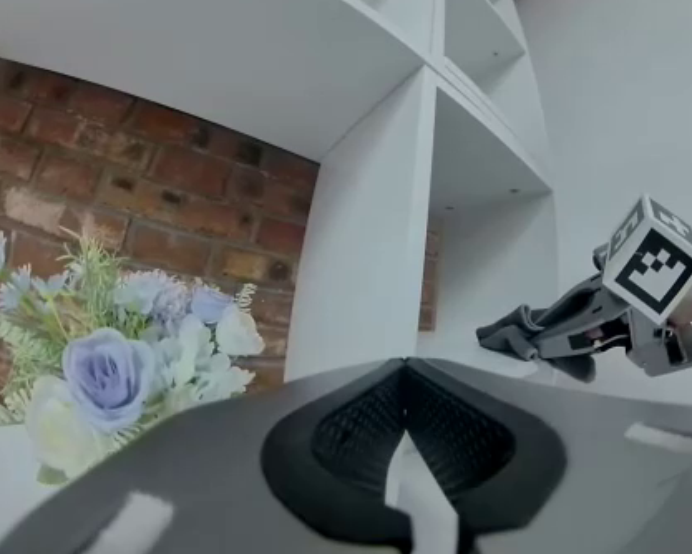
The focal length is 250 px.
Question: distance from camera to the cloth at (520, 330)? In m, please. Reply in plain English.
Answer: The camera sees the cloth at (520, 330) at a depth of 0.235 m.

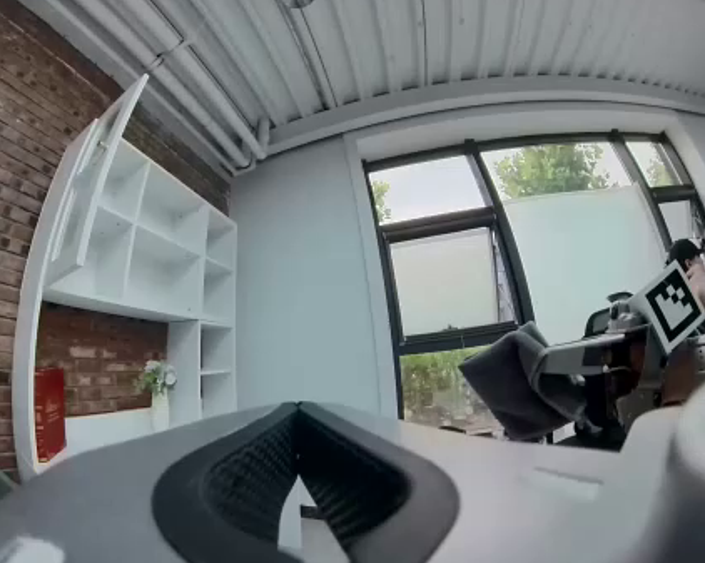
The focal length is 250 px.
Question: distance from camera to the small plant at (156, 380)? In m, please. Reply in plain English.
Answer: The camera sees the small plant at (156, 380) at a depth of 0.785 m.

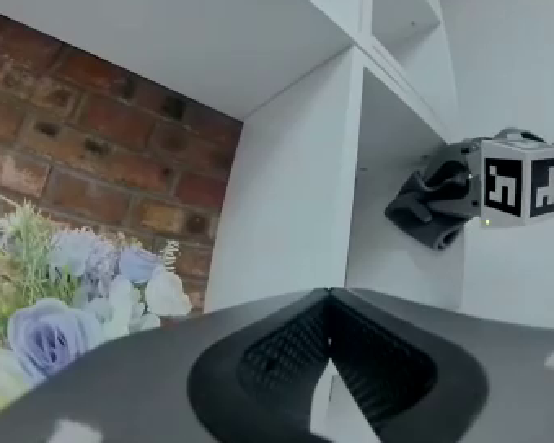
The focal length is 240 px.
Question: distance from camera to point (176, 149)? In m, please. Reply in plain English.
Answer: The camera sees point (176, 149) at a depth of 0.388 m.

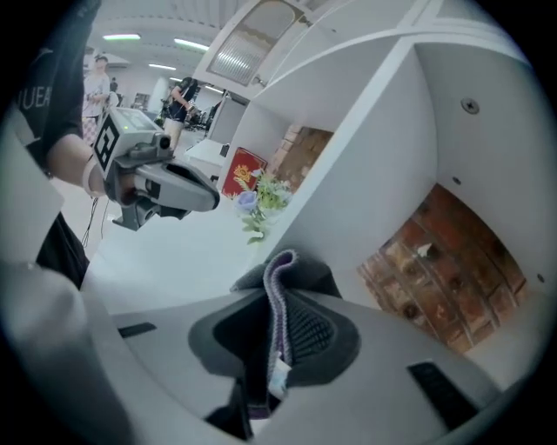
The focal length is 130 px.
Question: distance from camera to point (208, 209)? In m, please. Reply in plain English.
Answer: The camera sees point (208, 209) at a depth of 0.147 m.

